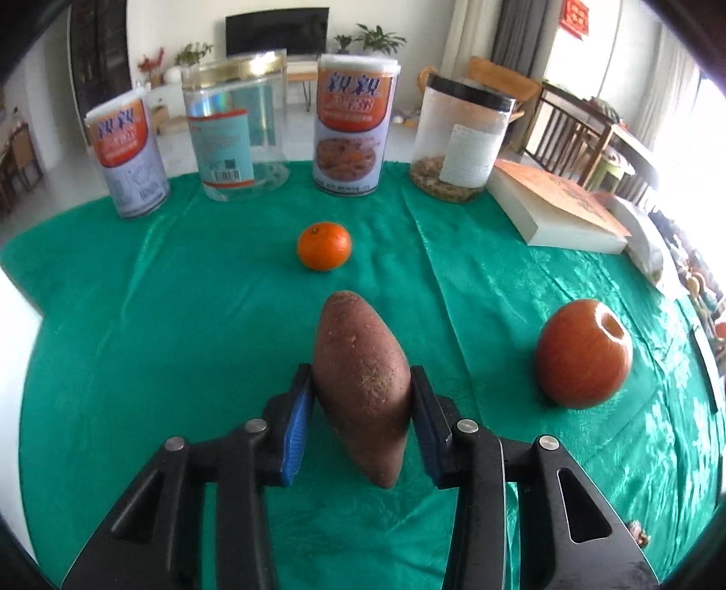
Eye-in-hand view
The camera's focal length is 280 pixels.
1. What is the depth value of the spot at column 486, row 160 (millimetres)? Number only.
218
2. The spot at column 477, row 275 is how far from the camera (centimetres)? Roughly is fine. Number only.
19
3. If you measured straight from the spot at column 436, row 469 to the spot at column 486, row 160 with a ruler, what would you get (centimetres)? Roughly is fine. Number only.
25
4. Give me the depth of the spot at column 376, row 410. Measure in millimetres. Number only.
91
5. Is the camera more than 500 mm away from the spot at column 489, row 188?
No.
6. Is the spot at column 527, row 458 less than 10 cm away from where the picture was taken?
Yes.
